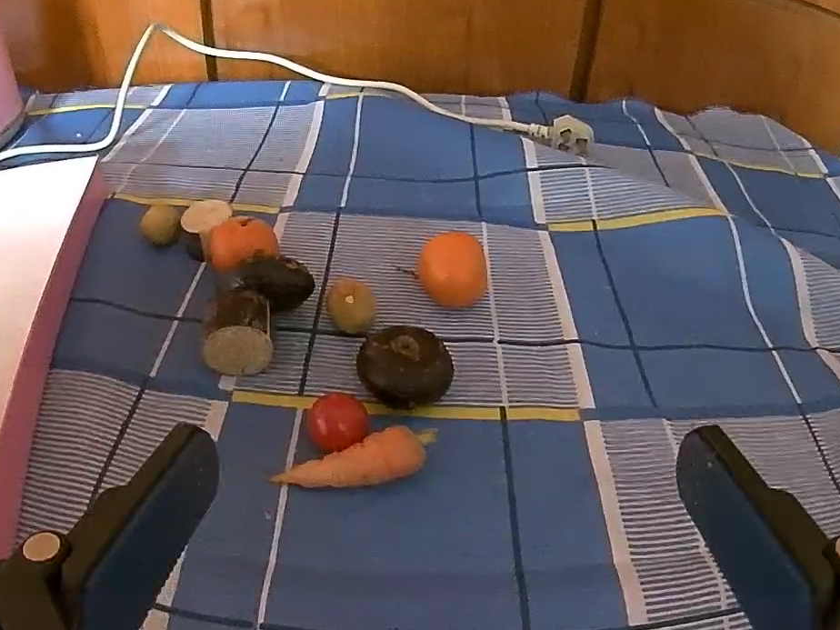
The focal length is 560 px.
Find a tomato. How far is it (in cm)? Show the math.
Pixel: (334, 421)
Edge pixels: (325, 394), (347, 447)
Size in the image = √((347 − 325)² + (447 − 394)²) = 57 px
Actual size ≈ 2.4 cm
Distance = focal length × actual size ÷ size in the image = 560 × 2.4 ÷ 57 = 23.6 cm
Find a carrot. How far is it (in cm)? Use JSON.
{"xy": [390, 454], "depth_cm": 20.8}
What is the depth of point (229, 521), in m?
0.189
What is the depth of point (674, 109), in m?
0.568
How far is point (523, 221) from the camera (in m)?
0.375
